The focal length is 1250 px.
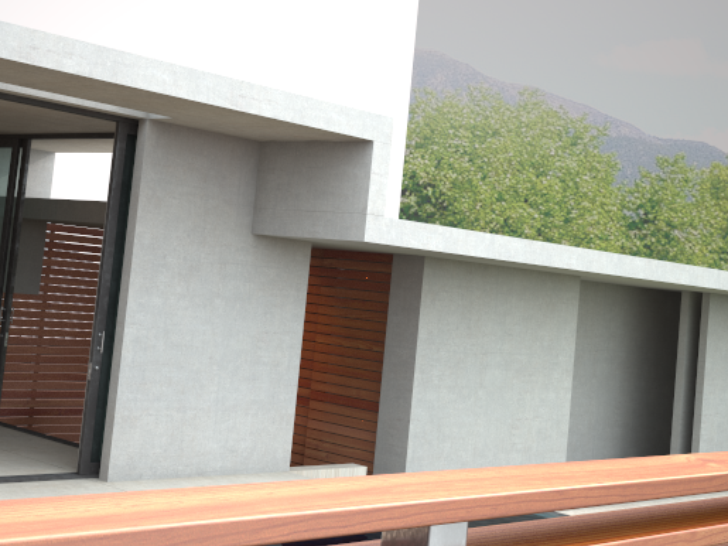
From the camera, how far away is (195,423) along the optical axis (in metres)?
11.9

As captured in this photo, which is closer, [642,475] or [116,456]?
[642,475]

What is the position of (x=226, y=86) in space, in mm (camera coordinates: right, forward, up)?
(-1105, 9945, 1496)

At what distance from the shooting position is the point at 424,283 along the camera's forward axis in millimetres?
14374

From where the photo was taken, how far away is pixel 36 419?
16.8 m

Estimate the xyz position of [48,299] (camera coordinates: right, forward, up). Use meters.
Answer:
(-4.25, 16.76, -0.35)

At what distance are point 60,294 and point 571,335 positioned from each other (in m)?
6.88

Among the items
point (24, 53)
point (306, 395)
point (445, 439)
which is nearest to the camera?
point (24, 53)

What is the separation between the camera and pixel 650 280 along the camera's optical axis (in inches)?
614

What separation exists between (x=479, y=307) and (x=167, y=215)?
498 centimetres

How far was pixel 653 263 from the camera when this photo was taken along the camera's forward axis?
15224 millimetres

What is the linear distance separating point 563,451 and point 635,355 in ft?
15.4

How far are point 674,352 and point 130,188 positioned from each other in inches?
515

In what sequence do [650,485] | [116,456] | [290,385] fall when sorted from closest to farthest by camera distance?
[650,485], [116,456], [290,385]

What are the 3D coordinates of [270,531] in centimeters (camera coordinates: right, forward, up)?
(-10, 134, -27)

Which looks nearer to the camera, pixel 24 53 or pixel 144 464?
pixel 24 53

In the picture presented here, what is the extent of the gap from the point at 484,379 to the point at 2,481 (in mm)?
6541

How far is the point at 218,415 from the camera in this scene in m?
12.1

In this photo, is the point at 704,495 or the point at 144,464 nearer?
the point at 144,464

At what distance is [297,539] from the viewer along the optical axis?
4.49 ft

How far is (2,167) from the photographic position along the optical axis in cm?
1422

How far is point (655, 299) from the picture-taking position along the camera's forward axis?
2134cm

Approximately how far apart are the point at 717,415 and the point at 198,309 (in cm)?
1093
